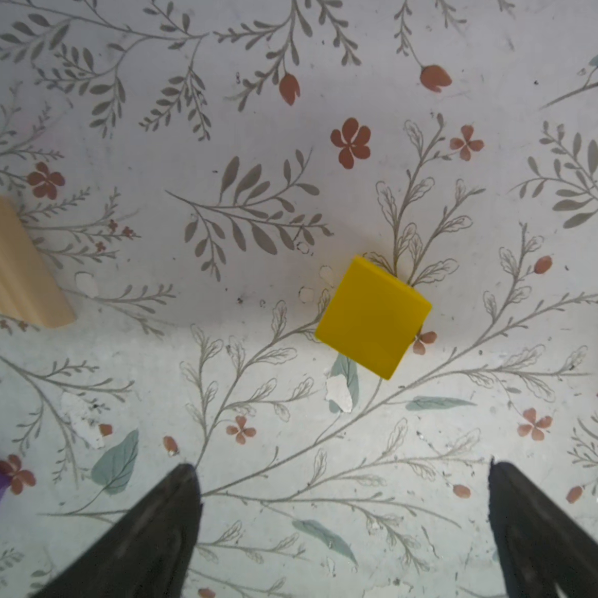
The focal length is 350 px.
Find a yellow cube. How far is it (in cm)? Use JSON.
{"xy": [375, 313], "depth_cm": 11.7}
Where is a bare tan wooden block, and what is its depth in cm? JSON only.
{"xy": [8, 283], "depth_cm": 13.6}
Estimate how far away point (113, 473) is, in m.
0.160
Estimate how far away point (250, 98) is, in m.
0.138
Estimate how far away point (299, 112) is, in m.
0.139
